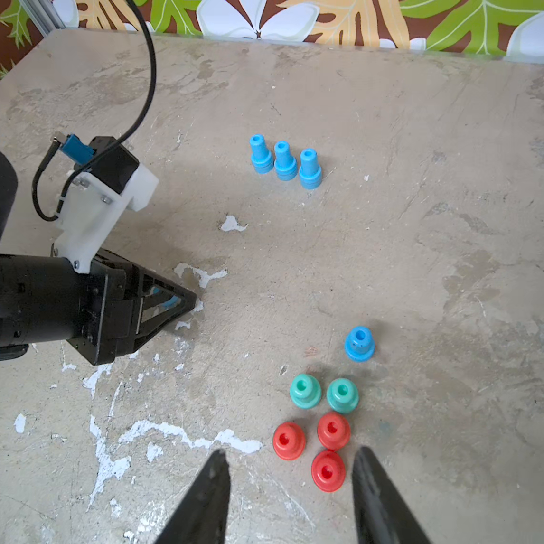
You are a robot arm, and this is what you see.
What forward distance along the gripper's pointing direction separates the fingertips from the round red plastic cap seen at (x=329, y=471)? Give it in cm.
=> approximately 8.7 centimeters
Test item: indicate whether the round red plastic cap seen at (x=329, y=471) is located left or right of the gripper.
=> right
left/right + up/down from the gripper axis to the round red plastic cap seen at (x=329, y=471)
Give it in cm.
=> right: 2.8 centimeters; down: 12.6 centimeters
